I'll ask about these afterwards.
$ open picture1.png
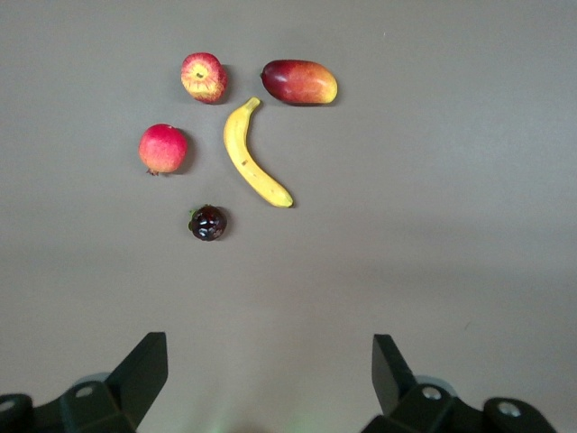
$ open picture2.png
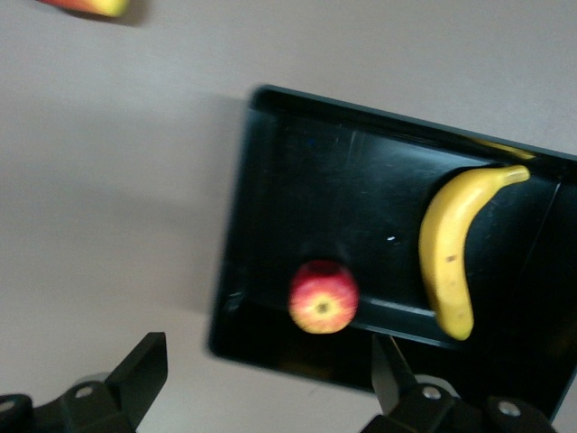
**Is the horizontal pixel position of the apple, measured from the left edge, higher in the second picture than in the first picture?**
yes

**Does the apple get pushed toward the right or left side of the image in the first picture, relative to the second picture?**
left

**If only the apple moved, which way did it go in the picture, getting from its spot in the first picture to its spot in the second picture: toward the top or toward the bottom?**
toward the bottom

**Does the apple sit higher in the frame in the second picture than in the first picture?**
no

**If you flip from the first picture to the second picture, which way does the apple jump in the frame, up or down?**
down

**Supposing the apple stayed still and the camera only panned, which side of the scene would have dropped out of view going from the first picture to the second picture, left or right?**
right

